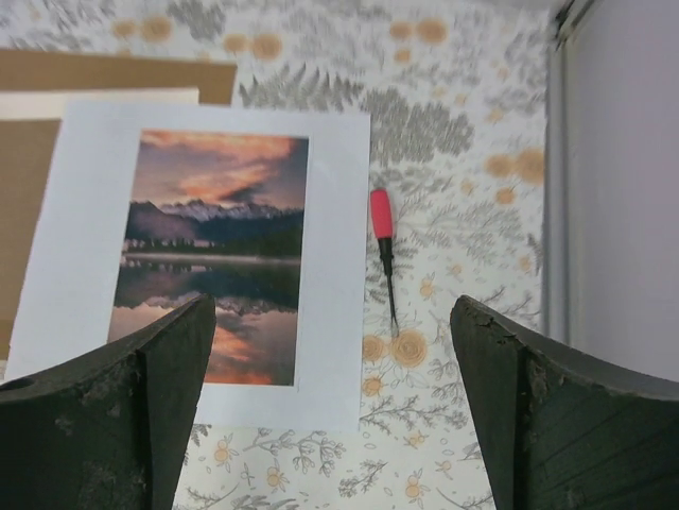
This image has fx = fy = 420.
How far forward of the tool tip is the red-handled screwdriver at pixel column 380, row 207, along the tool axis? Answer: I'd say 25.0 centimeters.
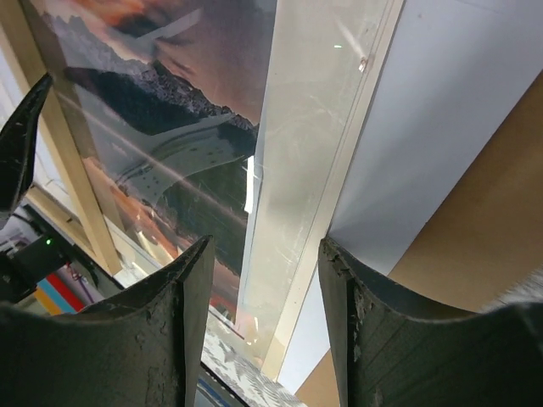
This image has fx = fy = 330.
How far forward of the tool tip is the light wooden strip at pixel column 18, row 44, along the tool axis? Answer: I'd say 13.8 centimeters.
